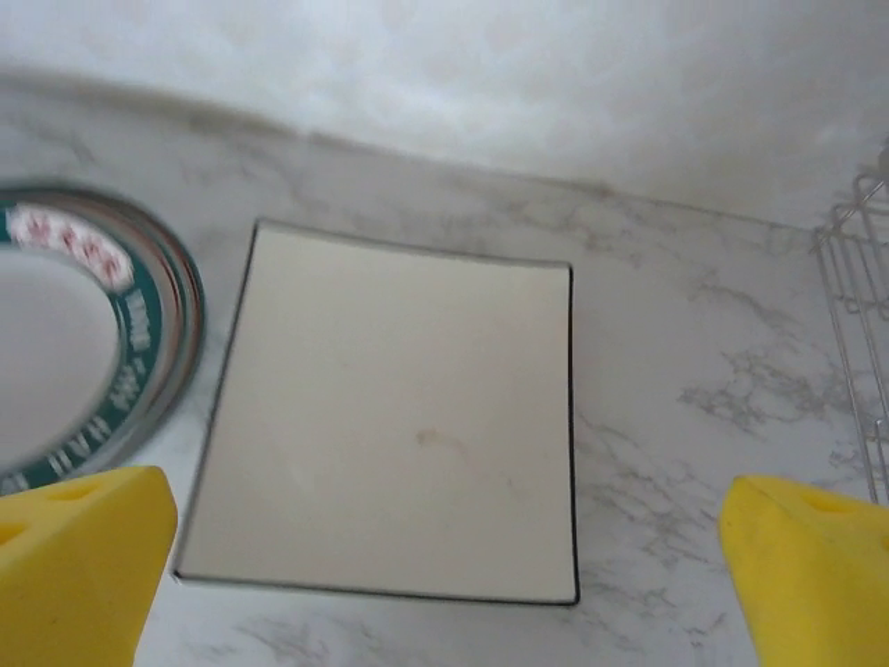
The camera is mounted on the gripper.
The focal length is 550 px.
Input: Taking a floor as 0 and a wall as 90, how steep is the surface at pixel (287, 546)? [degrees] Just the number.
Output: 6
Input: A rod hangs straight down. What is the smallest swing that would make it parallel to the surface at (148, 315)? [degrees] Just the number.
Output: 72
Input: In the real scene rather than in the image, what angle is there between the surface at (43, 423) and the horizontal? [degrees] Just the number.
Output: 13
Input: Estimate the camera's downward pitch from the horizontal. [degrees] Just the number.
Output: 65
